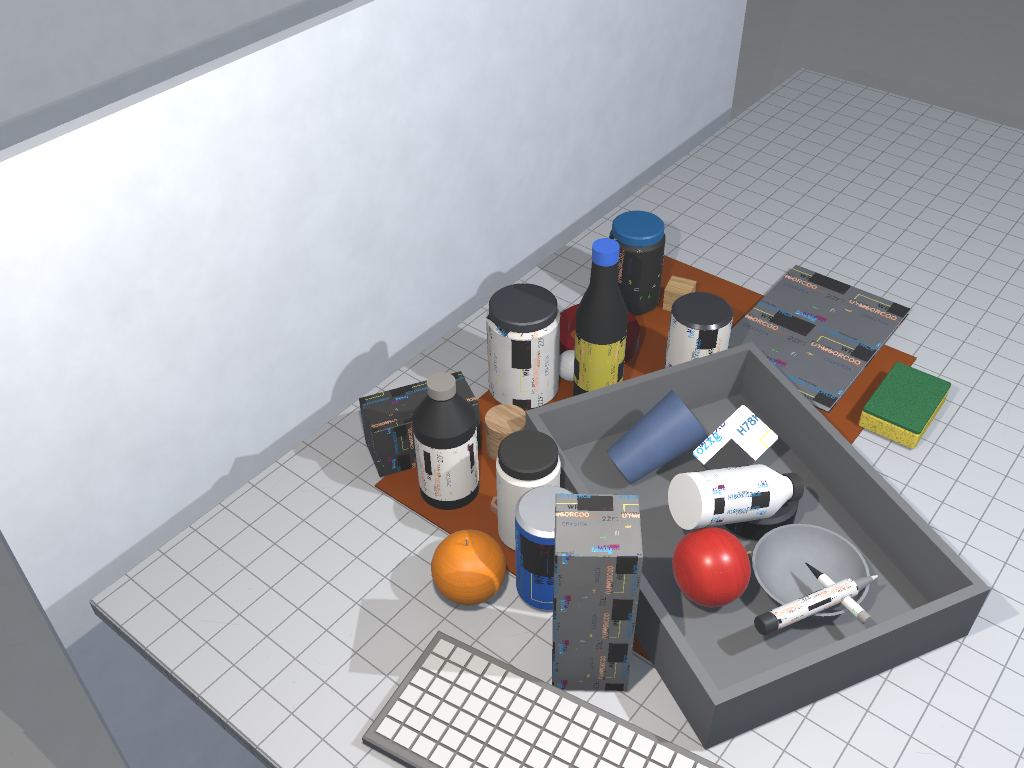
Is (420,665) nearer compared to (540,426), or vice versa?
(420,665)

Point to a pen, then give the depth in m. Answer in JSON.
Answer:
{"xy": [846, 601], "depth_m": 0.971}

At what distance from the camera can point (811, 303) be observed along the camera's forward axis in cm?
137.5

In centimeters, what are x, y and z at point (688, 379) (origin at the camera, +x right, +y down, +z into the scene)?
(21.0, -0.5, 119.2)

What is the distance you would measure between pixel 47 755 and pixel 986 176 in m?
1.891

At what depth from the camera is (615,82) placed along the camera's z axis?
1708mm

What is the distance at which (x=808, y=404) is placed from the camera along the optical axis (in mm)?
1129

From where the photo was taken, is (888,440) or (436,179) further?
(436,179)

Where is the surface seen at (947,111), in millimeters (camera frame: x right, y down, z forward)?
(791, -495, 1816)

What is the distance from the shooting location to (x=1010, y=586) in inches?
40.72

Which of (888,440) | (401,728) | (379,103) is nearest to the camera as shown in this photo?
(401,728)

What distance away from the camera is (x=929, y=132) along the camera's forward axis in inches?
69.24

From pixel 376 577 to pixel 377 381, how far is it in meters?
0.517

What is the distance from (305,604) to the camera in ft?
3.377

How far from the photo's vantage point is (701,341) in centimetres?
119.4

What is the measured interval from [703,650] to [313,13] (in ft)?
9.398

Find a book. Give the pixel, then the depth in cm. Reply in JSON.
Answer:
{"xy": [819, 332], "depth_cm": 132.7}

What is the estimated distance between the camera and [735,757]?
89.9cm

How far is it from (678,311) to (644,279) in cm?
14.0
